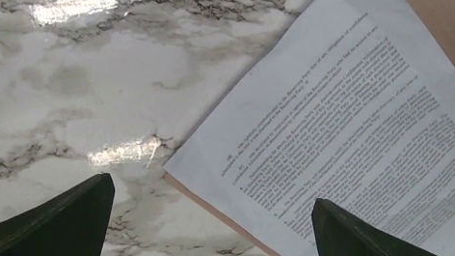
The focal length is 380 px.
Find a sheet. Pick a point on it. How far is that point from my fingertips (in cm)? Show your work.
Where the fingertips would meet: at (207, 200), depth ≈ 14.9 cm
Sheet: at (357, 114), depth ≈ 30.7 cm
Forward = object depth − fingertip depth = 30.7 − 14.9 = 15.8 cm
Right of the fingertips ≈ 11.5 cm
Down from the fingertips ≈ -5.0 cm
Total distance = √(forward² + right² + down²) = √(15.8² + 11.5² + (-5.0)²) = 20.2 cm
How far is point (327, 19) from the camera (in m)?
0.275
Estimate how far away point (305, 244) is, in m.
0.346
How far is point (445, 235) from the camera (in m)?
0.369
